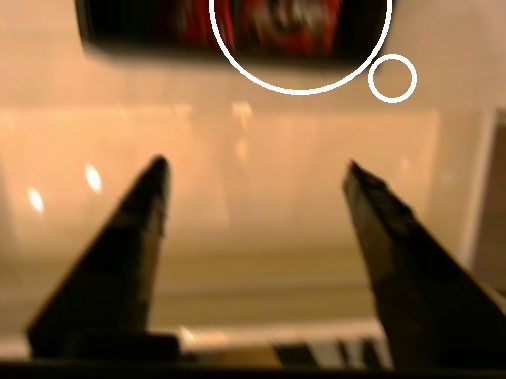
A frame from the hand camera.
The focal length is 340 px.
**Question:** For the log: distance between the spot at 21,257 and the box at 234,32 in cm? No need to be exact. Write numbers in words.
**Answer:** thirty-three centimetres

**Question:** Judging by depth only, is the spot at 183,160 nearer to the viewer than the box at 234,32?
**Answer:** no

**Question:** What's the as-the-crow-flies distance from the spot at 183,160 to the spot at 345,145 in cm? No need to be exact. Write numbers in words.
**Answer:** sixteen centimetres

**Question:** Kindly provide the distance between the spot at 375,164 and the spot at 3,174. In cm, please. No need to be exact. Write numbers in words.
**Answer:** thirty-eight centimetres

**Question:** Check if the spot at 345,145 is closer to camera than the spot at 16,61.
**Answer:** no

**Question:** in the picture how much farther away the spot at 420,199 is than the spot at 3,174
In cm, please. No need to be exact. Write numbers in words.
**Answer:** six centimetres

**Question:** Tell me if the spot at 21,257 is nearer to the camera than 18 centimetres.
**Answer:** no

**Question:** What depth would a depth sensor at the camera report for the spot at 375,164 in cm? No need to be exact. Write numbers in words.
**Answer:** thirty-six centimetres

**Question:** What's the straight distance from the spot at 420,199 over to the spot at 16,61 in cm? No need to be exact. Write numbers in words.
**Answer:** thirty-nine centimetres

